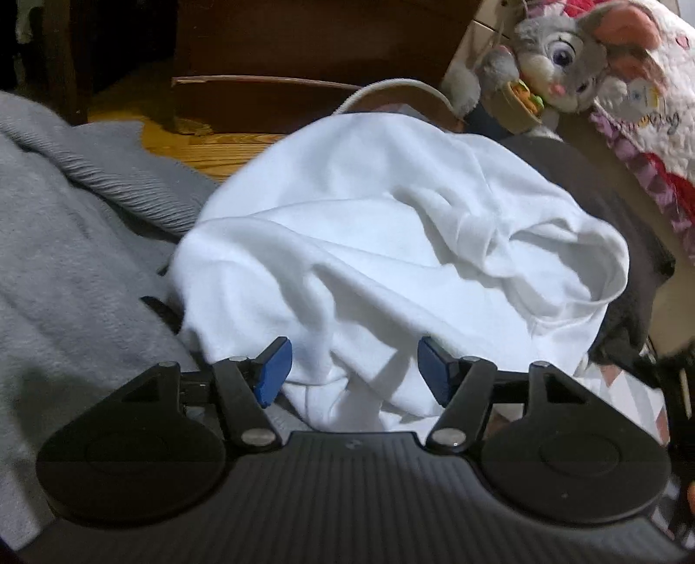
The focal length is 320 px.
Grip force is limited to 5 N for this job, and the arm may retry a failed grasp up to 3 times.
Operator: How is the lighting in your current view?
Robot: The middle of the view is well lit, while the area at the top left is dark.
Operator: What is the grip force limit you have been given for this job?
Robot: 5 N
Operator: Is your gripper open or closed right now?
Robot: My gripper is open, with a clear gap between its two fingers.
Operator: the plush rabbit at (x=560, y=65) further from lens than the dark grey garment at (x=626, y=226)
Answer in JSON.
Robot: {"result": true}
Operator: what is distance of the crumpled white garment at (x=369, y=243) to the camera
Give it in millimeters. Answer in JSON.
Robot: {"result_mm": 201}
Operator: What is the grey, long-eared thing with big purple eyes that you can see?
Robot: It is a plush rabbit toy.
